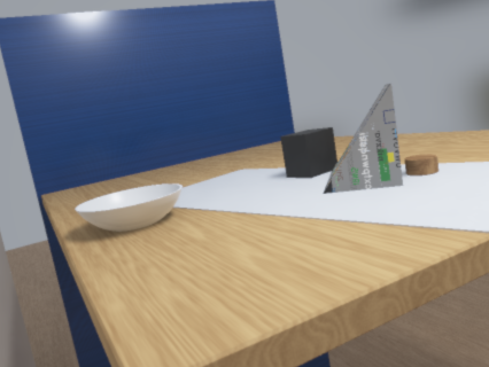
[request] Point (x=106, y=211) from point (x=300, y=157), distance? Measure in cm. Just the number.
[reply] 31.9
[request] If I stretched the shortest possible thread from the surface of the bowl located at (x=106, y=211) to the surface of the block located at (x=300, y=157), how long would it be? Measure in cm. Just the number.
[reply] 19.5
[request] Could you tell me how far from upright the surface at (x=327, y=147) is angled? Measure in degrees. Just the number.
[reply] 0
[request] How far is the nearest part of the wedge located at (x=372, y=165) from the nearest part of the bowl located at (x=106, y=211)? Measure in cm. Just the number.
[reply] 18.3
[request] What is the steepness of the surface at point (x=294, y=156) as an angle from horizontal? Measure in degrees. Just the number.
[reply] 90
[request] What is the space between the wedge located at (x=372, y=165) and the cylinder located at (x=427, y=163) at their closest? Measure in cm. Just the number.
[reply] 0.8
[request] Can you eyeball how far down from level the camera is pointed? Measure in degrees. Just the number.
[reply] 10
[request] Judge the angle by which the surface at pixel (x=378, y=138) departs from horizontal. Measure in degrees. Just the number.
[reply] 90
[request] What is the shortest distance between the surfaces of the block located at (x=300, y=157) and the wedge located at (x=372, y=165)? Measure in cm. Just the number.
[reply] 0.7
